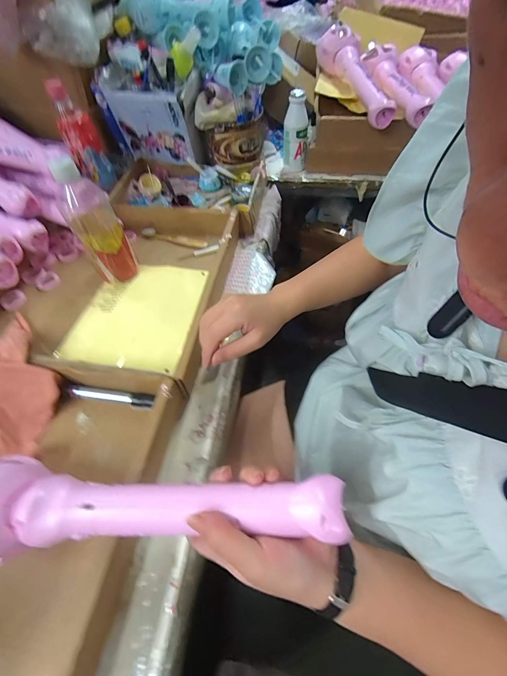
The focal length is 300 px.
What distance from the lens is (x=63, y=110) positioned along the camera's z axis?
1.707 ft

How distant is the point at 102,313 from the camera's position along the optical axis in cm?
46.2

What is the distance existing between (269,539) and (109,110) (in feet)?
2.506

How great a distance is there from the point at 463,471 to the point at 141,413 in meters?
0.331

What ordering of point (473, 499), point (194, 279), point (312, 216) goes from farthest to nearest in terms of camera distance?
point (312, 216)
point (194, 279)
point (473, 499)

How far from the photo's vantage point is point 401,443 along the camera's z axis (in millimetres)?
237

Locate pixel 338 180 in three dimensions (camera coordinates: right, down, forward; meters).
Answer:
(0.192, -0.357, 0.679)

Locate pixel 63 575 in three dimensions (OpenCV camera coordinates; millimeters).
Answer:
(-175, 217, 275)

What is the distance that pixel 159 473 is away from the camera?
0.338m

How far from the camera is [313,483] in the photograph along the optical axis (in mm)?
237

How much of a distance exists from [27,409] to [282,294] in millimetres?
342

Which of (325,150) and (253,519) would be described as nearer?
(253,519)

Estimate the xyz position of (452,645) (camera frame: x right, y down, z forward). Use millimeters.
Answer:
(151, 233, 227)

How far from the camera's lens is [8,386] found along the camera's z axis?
13.95 inches

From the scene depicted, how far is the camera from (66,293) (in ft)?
1.663

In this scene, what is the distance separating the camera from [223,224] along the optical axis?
551mm

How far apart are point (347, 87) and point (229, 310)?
75.8 centimetres

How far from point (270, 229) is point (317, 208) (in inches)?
18.46

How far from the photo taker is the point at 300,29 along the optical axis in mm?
877

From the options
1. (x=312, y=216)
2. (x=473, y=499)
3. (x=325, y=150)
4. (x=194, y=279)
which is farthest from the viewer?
(x=312, y=216)

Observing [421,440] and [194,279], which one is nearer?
[421,440]

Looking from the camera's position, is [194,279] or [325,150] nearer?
[194,279]

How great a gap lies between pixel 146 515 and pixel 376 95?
2.498 ft
